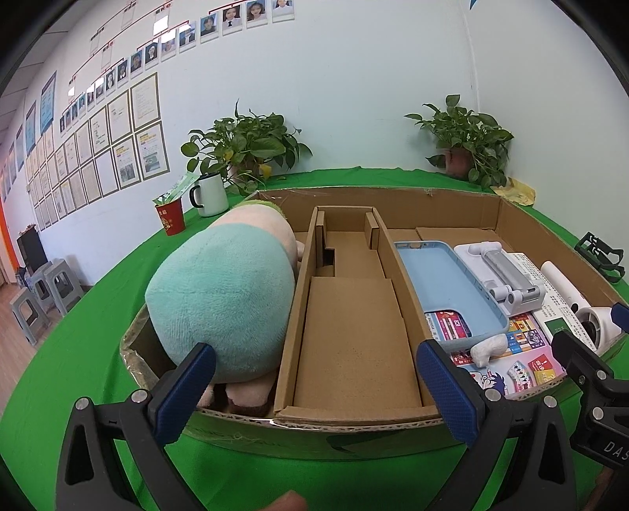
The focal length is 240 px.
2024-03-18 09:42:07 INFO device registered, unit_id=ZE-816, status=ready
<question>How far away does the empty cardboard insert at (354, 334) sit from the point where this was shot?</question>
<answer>13.5 cm</answer>
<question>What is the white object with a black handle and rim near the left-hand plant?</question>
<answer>A mug</answer>
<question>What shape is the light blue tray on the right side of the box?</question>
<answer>Rectangular with rounded corners</answer>
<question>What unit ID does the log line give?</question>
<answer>ZE-816</answer>
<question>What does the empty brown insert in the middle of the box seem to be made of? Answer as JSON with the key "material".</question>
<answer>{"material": "cardboard"}</answer>
